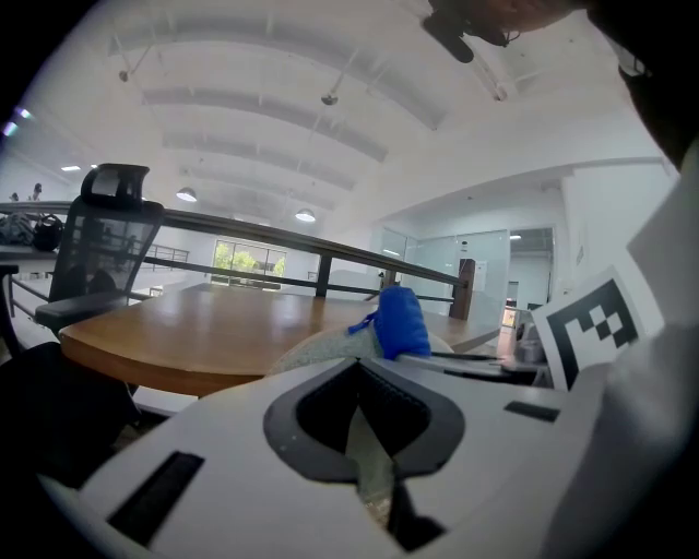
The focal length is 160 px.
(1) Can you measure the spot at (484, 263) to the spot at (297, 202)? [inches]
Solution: ~215.0 in
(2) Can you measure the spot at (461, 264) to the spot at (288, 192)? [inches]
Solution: ~195.4 in
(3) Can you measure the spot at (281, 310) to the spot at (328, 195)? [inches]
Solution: ~203.0 in
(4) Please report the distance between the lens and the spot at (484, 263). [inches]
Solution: ~113.9 in
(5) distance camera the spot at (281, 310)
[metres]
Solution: ~0.395 m
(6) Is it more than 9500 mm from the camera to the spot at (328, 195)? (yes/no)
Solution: no
